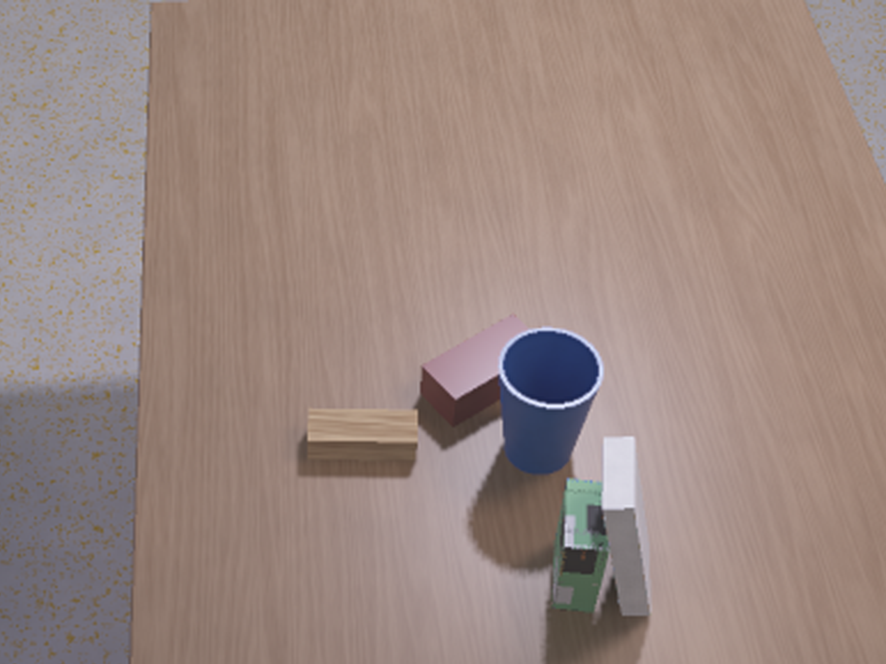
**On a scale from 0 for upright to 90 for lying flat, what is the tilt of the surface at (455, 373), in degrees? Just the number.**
90

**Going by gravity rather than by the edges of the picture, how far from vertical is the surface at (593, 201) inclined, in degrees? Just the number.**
90

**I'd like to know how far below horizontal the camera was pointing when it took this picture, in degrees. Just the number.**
49

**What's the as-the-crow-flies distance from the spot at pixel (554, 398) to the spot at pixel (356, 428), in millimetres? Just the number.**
158

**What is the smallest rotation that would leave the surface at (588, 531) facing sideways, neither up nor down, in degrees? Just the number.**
90

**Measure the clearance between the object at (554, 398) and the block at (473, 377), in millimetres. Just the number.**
23

